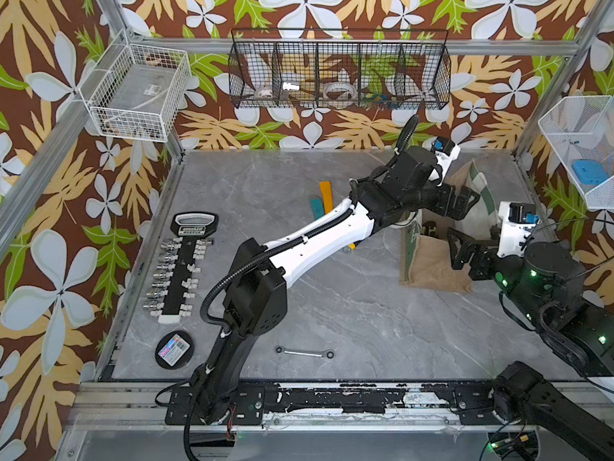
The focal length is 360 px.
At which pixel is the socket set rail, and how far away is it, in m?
(166, 299), 0.896 m
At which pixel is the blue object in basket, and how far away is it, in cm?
(589, 172), 81.8 cm
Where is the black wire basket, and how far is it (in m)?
(368, 68), 0.979 m
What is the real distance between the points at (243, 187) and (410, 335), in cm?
65.1
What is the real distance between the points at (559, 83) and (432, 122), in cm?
36.5
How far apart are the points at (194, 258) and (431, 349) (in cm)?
64.4
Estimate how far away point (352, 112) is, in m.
1.137
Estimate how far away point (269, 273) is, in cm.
54.0
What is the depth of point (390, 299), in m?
0.907
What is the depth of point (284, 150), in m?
1.267
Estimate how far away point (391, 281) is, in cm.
93.9
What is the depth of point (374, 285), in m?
0.928
